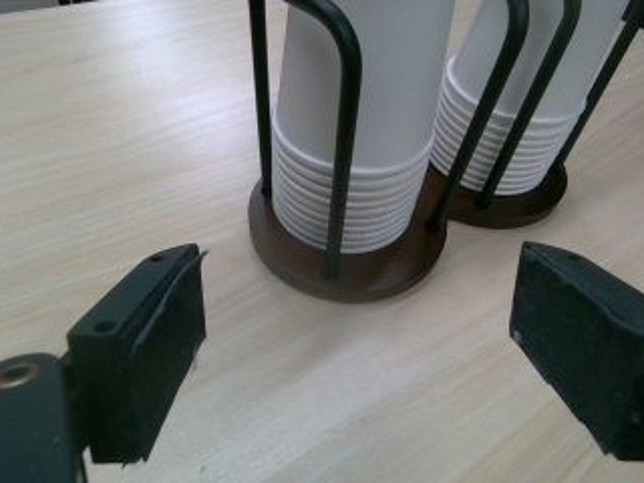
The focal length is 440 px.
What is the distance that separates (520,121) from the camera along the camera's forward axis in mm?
207

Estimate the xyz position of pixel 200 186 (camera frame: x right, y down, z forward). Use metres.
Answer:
(-0.072, -0.033, 0.257)

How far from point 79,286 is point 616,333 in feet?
0.696

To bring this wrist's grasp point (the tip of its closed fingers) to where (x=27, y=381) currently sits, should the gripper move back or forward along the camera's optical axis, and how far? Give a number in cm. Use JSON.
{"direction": "back", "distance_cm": 5.3}

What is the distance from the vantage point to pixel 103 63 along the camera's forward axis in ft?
1.119

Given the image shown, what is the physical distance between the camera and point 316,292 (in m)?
0.209

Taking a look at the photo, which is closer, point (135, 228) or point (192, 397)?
point (192, 397)

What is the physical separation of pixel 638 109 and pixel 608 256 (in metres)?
0.188

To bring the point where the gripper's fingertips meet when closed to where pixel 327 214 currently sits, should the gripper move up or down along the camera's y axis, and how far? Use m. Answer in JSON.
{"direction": "up", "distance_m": 0.020}

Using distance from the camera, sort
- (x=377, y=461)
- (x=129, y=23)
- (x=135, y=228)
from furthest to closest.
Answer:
(x=129, y=23), (x=135, y=228), (x=377, y=461)

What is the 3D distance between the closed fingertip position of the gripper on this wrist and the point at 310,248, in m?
0.101

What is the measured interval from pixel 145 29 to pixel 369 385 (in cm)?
36.5

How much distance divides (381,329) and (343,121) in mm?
102

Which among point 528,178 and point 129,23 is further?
point 129,23

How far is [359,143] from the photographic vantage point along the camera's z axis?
170 mm

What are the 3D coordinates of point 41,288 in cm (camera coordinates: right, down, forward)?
(-13.3, 2.2, 20.3)

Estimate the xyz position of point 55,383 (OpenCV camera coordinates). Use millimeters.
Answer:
(-37, 20, 60)

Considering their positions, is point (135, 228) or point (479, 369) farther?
point (135, 228)

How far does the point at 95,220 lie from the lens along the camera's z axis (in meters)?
0.234

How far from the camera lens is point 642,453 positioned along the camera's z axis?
7.0 cm

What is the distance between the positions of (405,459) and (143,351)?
133 millimetres

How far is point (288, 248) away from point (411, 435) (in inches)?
3.90

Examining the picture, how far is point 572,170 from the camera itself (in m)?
0.295

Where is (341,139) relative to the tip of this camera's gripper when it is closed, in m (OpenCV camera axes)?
(-0.002, -0.042, 0.035)

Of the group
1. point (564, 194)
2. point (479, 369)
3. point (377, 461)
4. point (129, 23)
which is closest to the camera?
point (377, 461)

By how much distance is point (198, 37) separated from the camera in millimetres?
382

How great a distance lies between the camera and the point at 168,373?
0.260 feet
